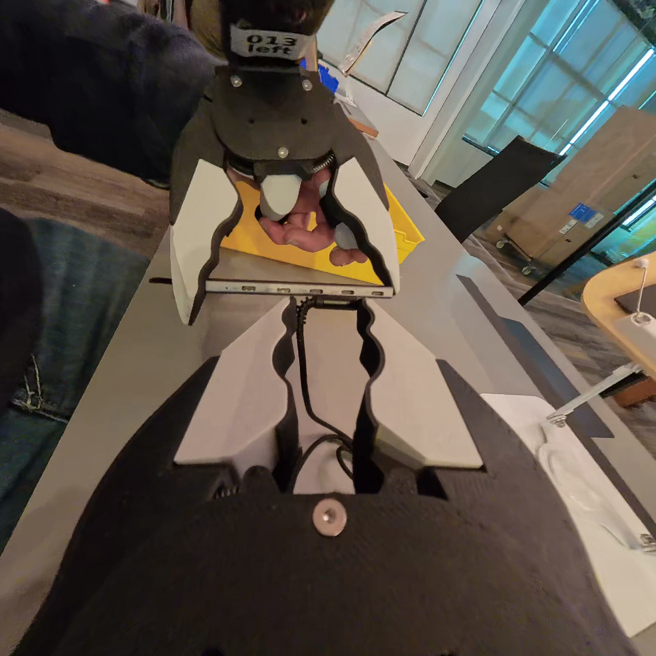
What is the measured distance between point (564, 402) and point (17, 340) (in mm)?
679

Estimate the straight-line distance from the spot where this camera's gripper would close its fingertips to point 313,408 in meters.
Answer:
0.147

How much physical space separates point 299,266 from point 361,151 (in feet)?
0.825

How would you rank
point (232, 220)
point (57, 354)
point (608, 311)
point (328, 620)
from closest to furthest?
point (328, 620), point (232, 220), point (57, 354), point (608, 311)

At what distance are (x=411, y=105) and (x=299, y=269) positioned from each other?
5.418 m

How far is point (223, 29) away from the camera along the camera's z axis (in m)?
0.129

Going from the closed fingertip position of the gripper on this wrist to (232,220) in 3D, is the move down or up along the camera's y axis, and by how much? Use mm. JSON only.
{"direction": "up", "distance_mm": 49}

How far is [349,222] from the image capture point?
0.621ft

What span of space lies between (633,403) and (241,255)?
2.934 metres

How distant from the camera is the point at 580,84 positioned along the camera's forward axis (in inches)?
167.25

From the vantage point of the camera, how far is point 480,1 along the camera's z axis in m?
3.648

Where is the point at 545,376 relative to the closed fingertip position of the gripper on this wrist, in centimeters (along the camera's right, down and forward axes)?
(38.7, 10.0, 33.6)

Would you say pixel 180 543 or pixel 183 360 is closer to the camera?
pixel 180 543

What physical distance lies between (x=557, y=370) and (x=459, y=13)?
551.3 centimetres

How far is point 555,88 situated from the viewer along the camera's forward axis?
4256 millimetres

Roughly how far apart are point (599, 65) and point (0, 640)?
7.042 metres

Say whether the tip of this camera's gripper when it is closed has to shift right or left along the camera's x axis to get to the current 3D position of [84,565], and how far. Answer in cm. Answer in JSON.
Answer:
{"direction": "left", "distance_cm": 4.2}

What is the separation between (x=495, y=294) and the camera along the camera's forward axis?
2.184 feet

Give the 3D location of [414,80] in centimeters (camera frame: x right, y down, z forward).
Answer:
(130.3, -372.5, 414.1)

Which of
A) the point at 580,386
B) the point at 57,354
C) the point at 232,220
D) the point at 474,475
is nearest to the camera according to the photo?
the point at 474,475

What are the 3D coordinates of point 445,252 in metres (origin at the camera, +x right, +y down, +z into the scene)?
(0.313, -0.202, 0.735)

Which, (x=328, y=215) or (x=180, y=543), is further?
(x=328, y=215)

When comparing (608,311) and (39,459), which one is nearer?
(39,459)

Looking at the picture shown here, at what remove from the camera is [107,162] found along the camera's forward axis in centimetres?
25.8

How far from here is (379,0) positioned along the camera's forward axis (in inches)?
137.89

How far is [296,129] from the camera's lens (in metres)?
0.163

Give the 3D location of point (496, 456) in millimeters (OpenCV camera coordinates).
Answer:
(39, 30, 64)
